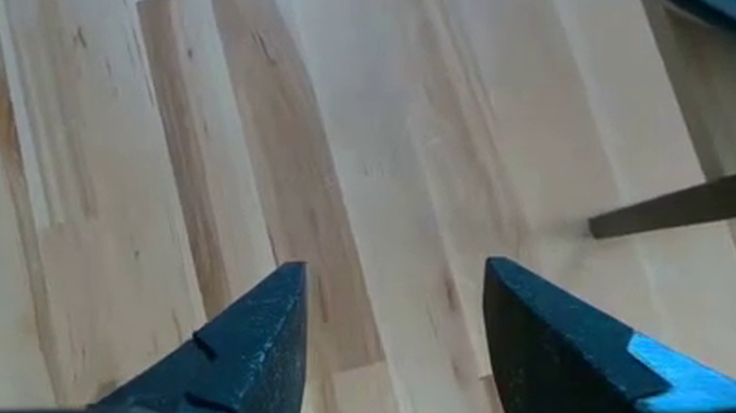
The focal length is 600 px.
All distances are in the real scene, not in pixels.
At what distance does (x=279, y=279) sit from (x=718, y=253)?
0.904ft

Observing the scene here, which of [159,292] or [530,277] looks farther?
[159,292]

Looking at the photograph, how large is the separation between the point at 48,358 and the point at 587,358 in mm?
335

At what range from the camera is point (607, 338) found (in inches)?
3.01

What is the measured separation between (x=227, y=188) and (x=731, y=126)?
0.240 m

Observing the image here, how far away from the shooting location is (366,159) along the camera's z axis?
319 mm

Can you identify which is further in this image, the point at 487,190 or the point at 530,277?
the point at 487,190

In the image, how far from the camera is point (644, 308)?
0.984ft

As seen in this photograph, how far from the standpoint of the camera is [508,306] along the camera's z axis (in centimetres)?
9.3

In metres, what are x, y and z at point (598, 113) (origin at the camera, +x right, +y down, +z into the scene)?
(0.118, -0.048, 0.308)

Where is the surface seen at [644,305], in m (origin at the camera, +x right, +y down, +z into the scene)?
(0.135, 0.048, 0.300)

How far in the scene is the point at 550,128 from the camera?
310mm

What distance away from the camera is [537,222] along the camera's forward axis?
12.12 inches

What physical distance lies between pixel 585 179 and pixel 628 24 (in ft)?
0.275

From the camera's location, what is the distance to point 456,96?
316 millimetres

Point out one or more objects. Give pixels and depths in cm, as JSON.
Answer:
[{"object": "tabletop", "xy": [109, 128], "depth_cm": 33.4}]

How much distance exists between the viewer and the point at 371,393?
12.20 inches
